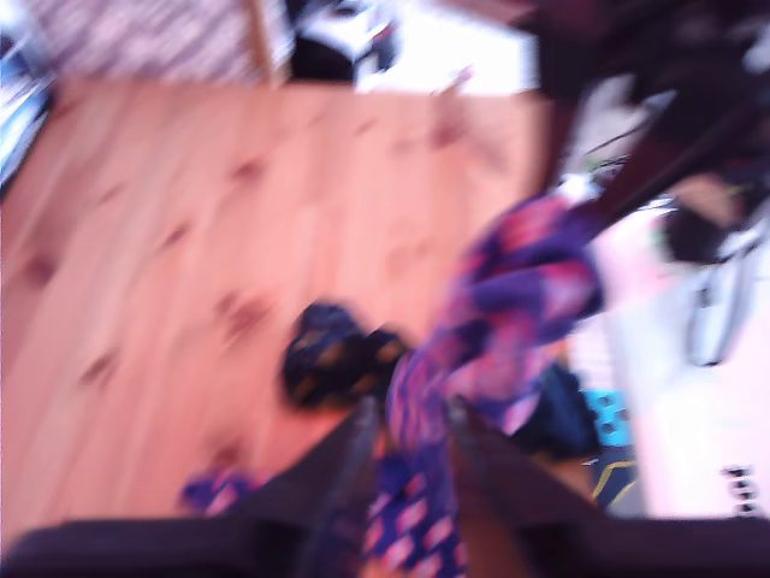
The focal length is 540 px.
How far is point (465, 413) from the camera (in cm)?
12.0
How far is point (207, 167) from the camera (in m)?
0.623
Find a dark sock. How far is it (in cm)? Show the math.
Location: (337, 349)
Opposite edges: (318, 406), (358, 325)
Apparent size = √((358 - 318)² + (406 - 325)²) = 90 px
True size ≈ 7.6 cm
Depth = focal length × true size / apparent size = 540 × 7.6 / 90 = 45.6 cm
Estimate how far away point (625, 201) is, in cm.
17.7
